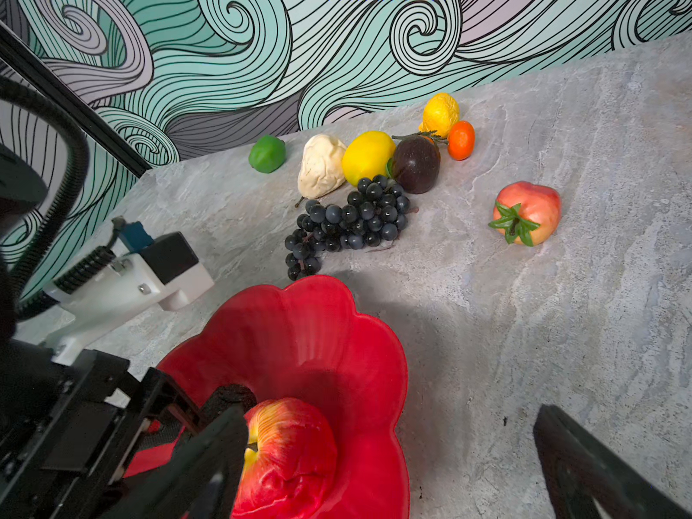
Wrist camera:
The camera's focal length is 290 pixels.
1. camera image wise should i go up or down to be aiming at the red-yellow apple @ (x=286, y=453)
Down
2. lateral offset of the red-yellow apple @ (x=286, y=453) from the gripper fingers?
Left by 6.3cm
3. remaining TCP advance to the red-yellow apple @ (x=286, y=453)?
Approximately 4.7cm
